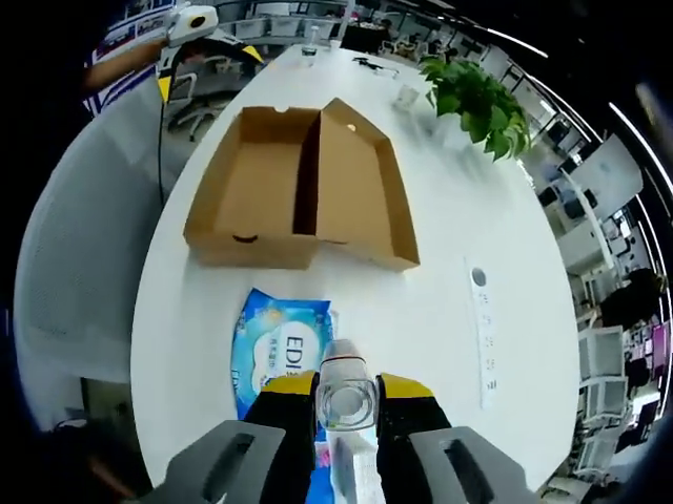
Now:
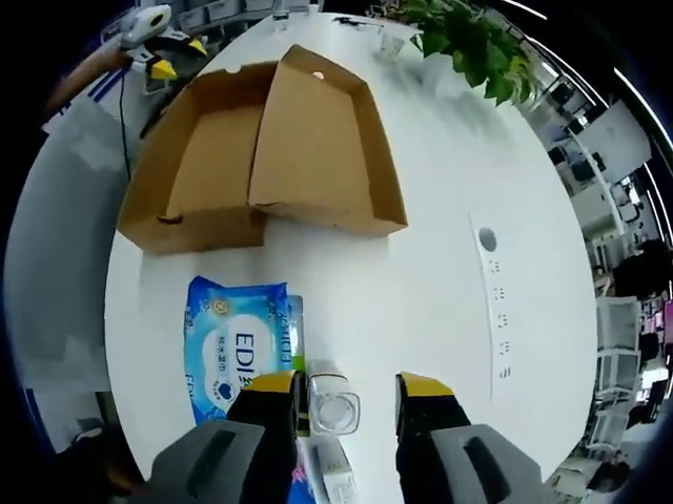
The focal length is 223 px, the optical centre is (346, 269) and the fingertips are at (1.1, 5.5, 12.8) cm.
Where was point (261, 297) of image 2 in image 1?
[309, 310]
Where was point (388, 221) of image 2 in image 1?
[404, 259]
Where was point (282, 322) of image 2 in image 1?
[328, 330]
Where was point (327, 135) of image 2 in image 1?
[361, 185]
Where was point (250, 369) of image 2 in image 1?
[298, 365]
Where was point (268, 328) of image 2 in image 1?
[315, 334]
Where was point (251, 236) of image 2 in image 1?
[304, 260]
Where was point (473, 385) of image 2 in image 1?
[463, 394]
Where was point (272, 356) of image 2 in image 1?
[317, 356]
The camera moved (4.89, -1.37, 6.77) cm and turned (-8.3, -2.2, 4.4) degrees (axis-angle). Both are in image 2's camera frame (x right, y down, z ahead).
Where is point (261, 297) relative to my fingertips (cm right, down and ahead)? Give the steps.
In image 1: (309, 310)
Lens distortion: too large to triangulate
Depth by eye ≈ 19.3 cm
Right of the camera ≈ -7.8 cm
Down from the camera ≈ 2.6 cm
From the fingertips = (right, down, depth) - fingertips = (-7.8, 2.6, 19.3) - (1.1, 5.5, 12.8) = (-8.9, -2.9, 6.5) cm
Would closing now pinch that exact spot? no
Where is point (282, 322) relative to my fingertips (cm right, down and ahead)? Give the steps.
In image 1: (328, 330)
Lens distortion: small
Without the rotation = (328, 330) rotated by (8.3, 2.2, -4.4) degrees = (340, 297)
Disparity in x = 340 - 282 = 58 px
Pixels from centre = 340 - 346 = -6 px
Depth = (focal length × move right - pixels from centre × move ahead) / disparity = (223 × 4.89 - (-6) × 6.77) / 58 = (1090.47 - (-40.62)) / 58 = 1131.09 / 58 = 19.5 cm
Right of the camera ≈ -5.9 cm
Down from the camera ≈ 4.9 cm
From the fingertips = (right, down, depth) - fingertips = (-5.9, 4.9, 19.5) - (1.1, 5.5, 12.8) = (-7.0, -0.6, 6.7) cm
Would closing now pinch that exact spot? no
